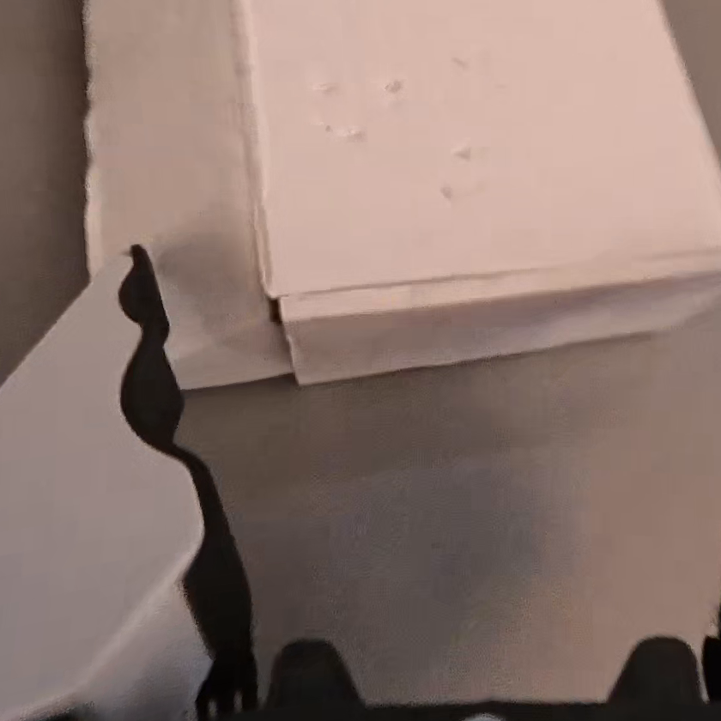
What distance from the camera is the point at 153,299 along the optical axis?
129mm

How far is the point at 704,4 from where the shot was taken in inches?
8.74

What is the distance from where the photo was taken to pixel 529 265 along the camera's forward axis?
136 millimetres

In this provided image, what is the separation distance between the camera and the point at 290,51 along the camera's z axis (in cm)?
14.7

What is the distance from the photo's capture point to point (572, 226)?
0.139 meters

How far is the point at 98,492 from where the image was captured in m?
0.085

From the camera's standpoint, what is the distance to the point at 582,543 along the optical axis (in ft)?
0.574
